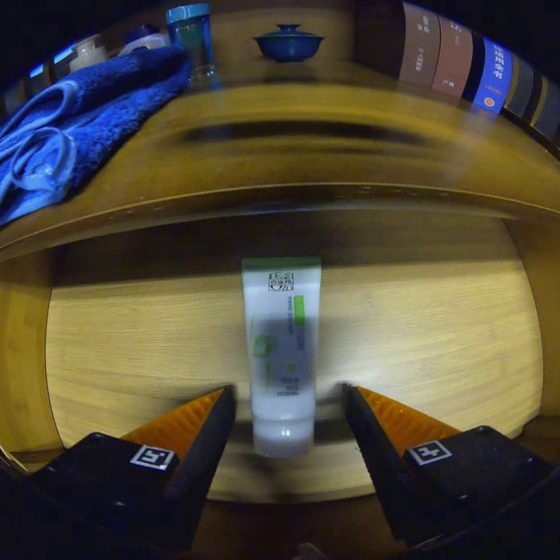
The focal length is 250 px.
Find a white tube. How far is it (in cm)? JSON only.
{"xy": [281, 281], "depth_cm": 15.9}
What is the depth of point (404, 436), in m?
0.079
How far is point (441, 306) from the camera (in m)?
0.175
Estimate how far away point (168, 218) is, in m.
0.065
